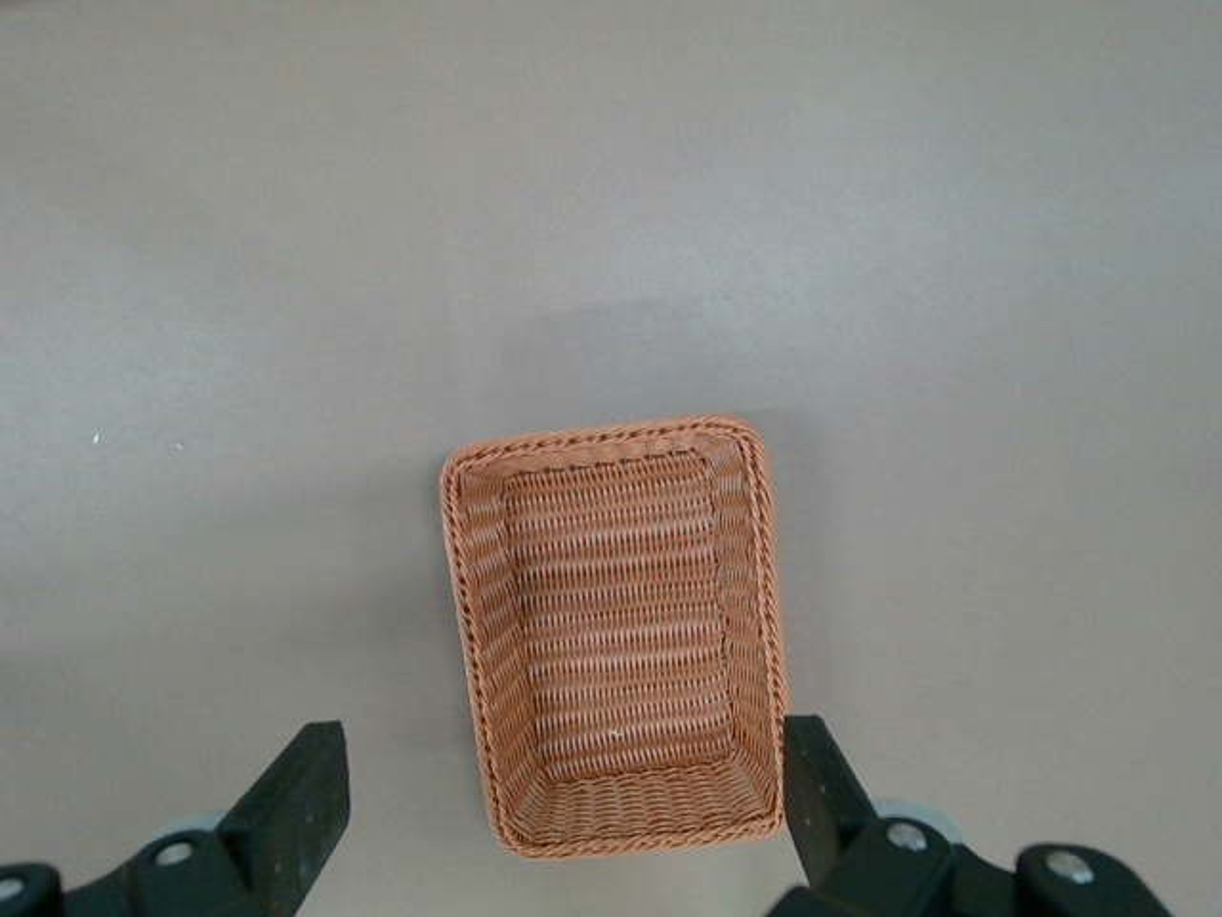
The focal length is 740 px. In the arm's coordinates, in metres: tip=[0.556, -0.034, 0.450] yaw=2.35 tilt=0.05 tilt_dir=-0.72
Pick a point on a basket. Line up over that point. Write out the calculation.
Basket: pixel (613, 572)
Going straight down, the gripper lands at: (626, 470)
Offset right in the picture: about -0.011 m
Offset up in the picture: about -0.084 m
Picture right, in the arm's axes = (cos(yaw), sin(yaw)) = (cos(2.35), sin(2.35)) = (-0.703, 0.711)
Picture up, in the arm's axes = (-sin(yaw), cos(yaw)) = (-0.711, -0.703)
Move = offset right * picture right + offset up * picture up = -0.011 * (-0.703, 0.711) + (-0.084) * (-0.711, -0.703) = (0.067, 0.051) m
New position = tip + move = (0.556, -0.034) + (0.067, 0.051) = (0.623, 0.017) m
Distance to move = sqrt(0.067^2 + 0.051^2) = 0.084 m
Lined up before the move (within 0.02 m)? 0.084 >= 0.02, so no
